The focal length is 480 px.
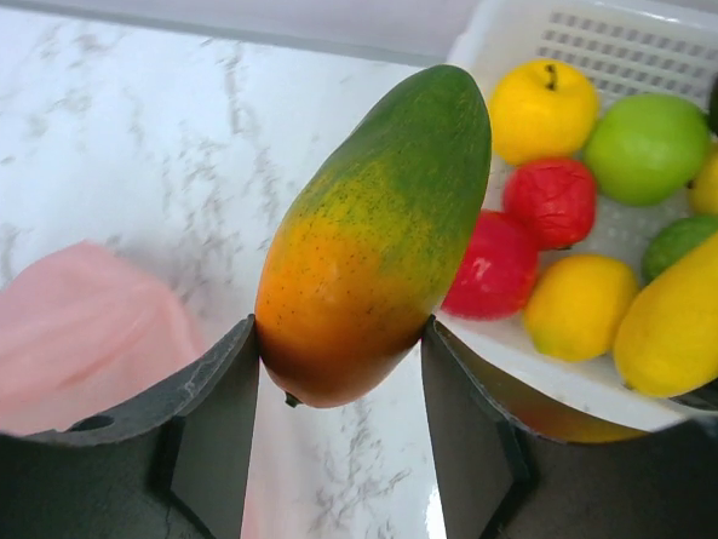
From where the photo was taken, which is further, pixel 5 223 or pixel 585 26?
pixel 5 223

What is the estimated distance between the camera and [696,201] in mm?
350

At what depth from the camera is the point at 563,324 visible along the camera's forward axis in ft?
0.991

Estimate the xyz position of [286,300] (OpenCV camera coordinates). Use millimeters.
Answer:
(-21, 9, 134)

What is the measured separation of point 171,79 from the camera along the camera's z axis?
46.0 cm

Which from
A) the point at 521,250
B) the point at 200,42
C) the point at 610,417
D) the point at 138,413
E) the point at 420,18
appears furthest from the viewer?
the point at 200,42

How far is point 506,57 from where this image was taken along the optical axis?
0.346m

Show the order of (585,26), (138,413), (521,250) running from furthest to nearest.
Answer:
(585,26)
(521,250)
(138,413)

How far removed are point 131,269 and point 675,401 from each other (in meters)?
0.346

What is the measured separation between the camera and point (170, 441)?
0.070m

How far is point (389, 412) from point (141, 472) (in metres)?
0.314

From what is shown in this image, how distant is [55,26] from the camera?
19.31 inches

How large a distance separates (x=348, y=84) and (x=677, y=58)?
0.847 feet

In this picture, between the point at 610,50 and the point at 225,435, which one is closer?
the point at 225,435

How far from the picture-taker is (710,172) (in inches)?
13.27

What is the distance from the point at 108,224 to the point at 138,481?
418 mm

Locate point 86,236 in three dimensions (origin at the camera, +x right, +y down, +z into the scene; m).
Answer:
(-0.247, -0.030, 0.420)

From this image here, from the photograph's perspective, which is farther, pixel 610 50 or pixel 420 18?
pixel 420 18

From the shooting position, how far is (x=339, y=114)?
1.424 ft

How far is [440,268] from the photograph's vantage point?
0.455ft

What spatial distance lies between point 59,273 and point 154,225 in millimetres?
113

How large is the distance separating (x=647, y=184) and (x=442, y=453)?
288mm

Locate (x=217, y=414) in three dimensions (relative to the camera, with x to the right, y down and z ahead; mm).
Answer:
(-28, 29, 94)
